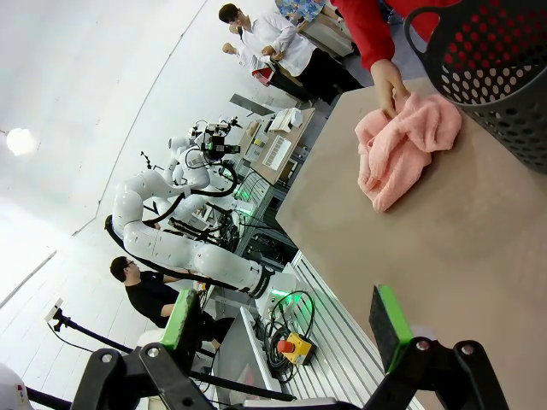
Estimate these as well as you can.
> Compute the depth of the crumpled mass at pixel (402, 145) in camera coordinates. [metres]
Somewhere near 0.596 m.
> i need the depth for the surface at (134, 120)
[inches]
137.7 in, roughly.
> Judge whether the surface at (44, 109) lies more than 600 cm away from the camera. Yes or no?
No.
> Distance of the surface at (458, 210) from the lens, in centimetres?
The surface at (458, 210) sits about 46.7 cm away.
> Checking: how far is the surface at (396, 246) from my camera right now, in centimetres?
The surface at (396, 246) sits about 57.7 cm away.
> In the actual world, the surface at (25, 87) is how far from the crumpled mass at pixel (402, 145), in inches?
176.0 in
